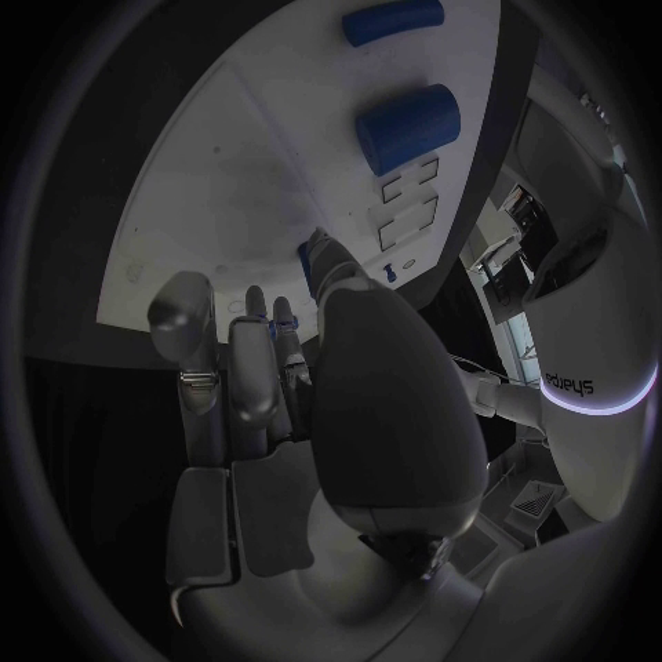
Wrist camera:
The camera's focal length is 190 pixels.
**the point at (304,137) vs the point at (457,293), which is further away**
the point at (457,293)

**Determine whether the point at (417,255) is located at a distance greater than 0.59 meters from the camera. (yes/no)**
no

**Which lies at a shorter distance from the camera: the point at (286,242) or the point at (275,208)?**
the point at (275,208)

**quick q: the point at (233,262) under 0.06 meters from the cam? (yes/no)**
no

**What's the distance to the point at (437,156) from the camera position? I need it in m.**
0.12 meters

